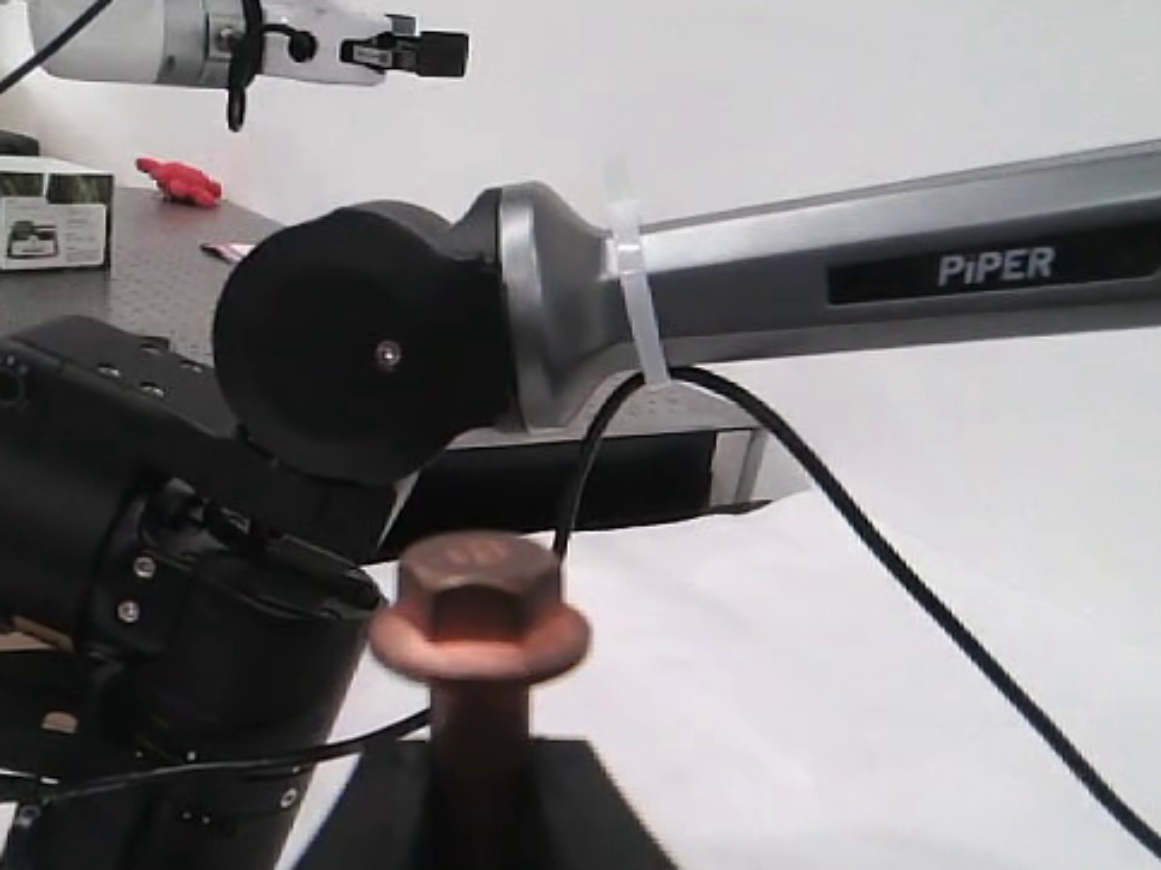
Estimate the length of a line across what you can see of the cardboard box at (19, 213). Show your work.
Actual size ≈ 10.0 cm
Edge pixels: (16, 271), (22, 158)
Size in pixels = √((22 - 16)² + (271 - 158)²) = 113 px
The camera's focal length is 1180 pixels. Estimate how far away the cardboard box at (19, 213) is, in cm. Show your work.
Distance from the camera = focal length · actual size / size in pixels = 1180 · 10.0 / 113 = 104.4 cm
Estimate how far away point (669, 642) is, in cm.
68.0
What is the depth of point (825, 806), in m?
0.546
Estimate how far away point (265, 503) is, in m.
0.272
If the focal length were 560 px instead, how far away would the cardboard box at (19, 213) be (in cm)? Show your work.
Distance from the camera = focal length · actual size / size in pixels = 560 · 10.0 / 113 = 49.6 cm
